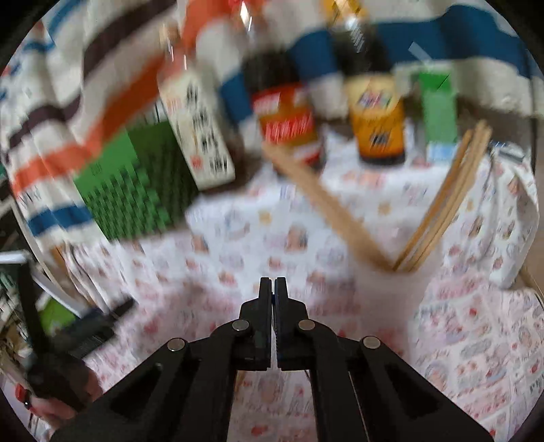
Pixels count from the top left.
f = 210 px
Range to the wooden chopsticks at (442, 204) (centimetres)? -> 13.9 cm
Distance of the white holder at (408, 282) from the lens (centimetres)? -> 13.5 cm
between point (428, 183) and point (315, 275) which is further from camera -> point (315, 275)
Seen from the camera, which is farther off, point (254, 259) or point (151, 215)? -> point (254, 259)
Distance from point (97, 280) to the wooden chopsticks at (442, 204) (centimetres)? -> 68.6 cm
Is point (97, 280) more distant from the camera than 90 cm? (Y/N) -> N
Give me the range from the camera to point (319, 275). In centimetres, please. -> 27.2 cm
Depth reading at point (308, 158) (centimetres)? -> 21.8 cm
